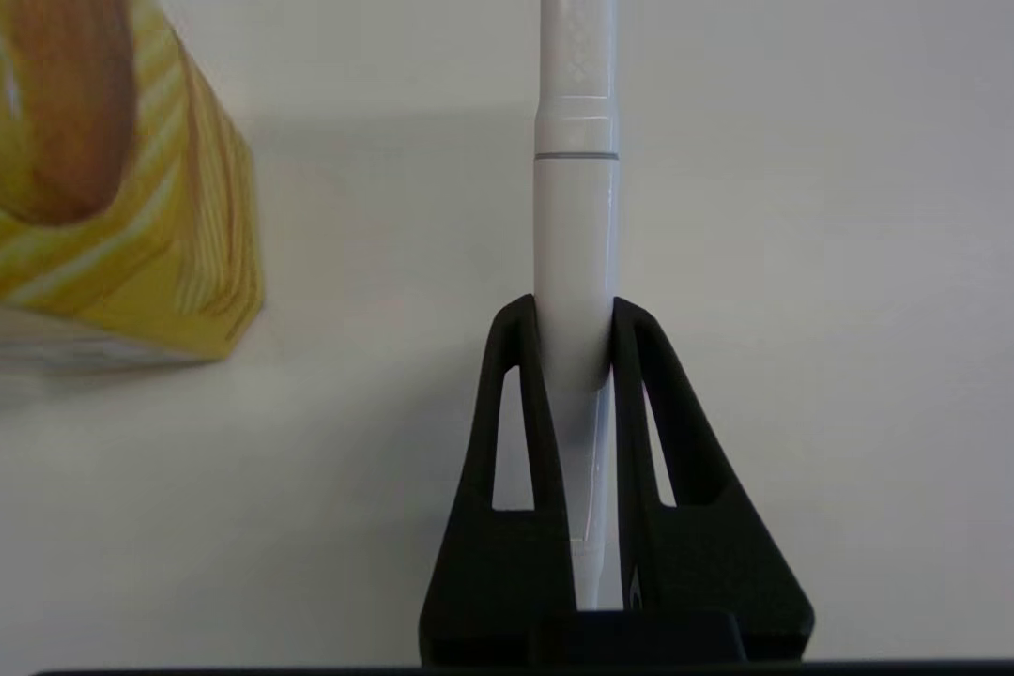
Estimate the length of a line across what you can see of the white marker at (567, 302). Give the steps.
True size ~ 1.4 cm
Endpoints: (536, 302), (612, 304)
Size in the image = sqrt((612 - 536)**2 + (304 - 302)**2) = 76 px
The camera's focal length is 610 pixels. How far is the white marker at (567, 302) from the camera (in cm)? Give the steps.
Depth = focal length * true size / size in the image = 610 * 1.4 / 76 = 11.2 cm
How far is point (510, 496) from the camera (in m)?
0.150
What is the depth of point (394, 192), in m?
0.161
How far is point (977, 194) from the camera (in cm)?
19.1
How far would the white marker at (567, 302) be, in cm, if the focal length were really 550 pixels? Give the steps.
Depth = focal length * true size / size in the image = 550 * 1.4 / 76 = 10.1 cm
